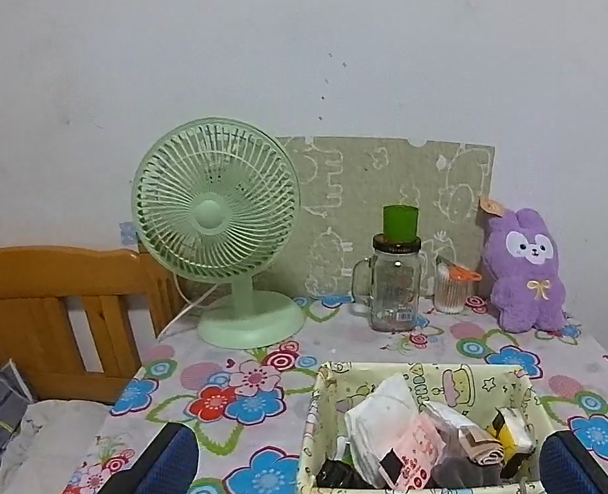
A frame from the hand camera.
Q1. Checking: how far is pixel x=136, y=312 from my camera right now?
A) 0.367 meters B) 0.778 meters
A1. B

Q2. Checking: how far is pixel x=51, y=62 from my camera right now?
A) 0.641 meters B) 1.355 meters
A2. A

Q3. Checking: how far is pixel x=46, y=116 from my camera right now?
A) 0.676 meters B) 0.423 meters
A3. A

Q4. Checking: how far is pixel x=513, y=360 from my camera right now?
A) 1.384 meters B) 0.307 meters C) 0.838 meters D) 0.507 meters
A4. D

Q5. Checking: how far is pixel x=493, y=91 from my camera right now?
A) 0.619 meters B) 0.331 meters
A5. A

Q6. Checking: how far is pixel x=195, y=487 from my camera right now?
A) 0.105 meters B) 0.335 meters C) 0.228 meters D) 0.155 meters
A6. B

